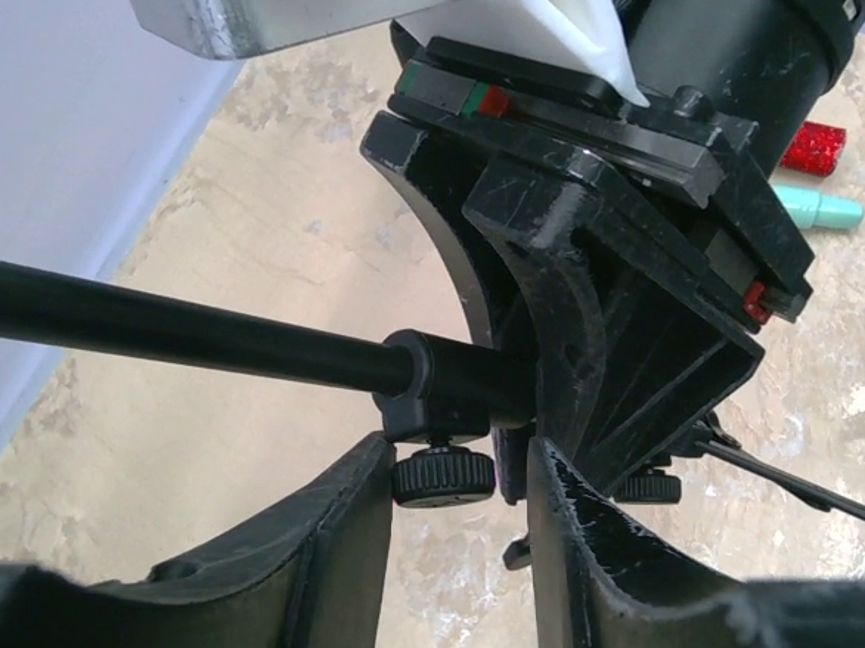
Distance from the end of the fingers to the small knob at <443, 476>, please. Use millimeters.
22 mm
